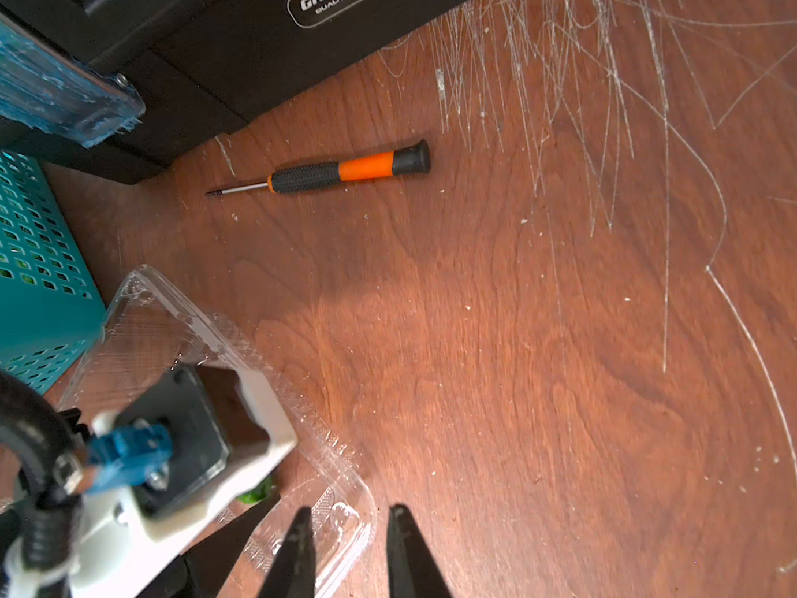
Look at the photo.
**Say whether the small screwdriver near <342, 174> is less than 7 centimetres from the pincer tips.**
no

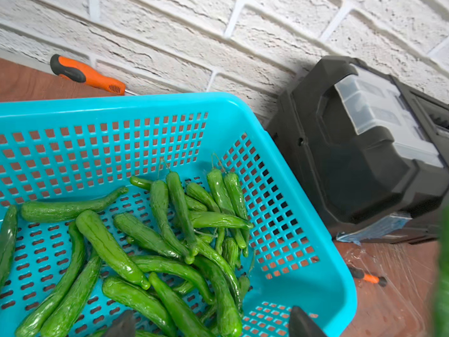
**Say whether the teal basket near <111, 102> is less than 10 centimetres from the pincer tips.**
no

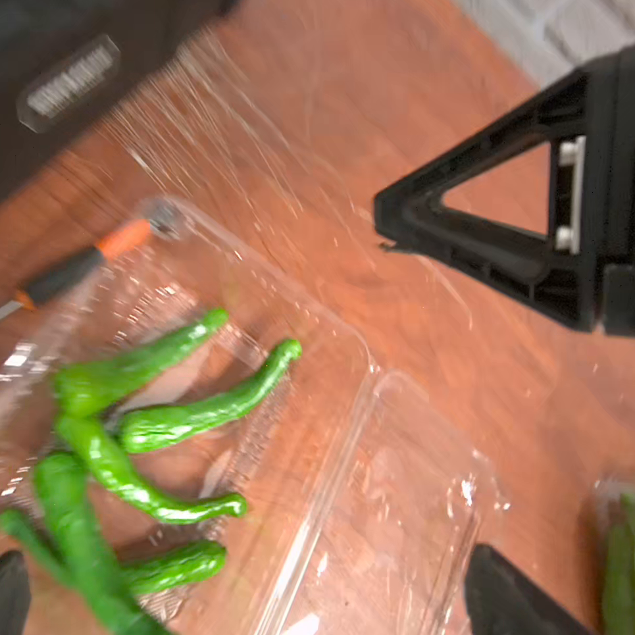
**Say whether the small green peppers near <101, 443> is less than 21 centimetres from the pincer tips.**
yes

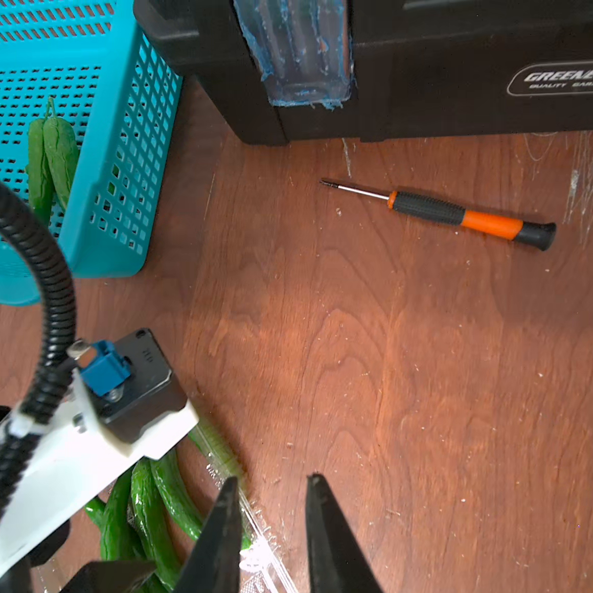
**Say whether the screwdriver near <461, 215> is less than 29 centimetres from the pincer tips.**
yes

